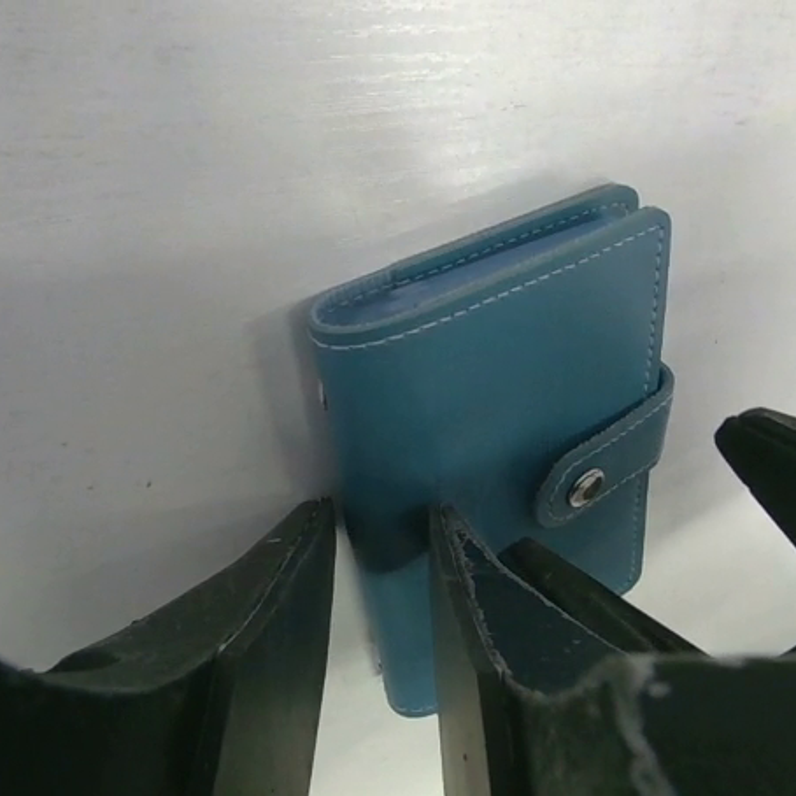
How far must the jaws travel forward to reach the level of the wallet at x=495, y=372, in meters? It's 0.015 meters.
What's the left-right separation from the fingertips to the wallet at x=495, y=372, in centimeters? I'd say 2.1 centimeters to the right.
